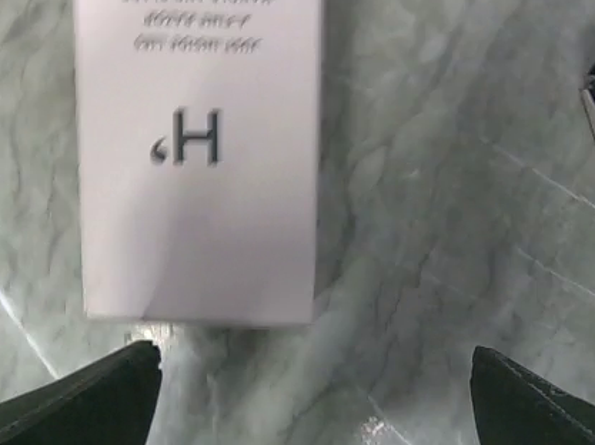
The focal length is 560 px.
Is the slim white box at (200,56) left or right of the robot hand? Left.
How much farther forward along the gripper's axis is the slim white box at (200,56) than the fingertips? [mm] 41 millimeters.
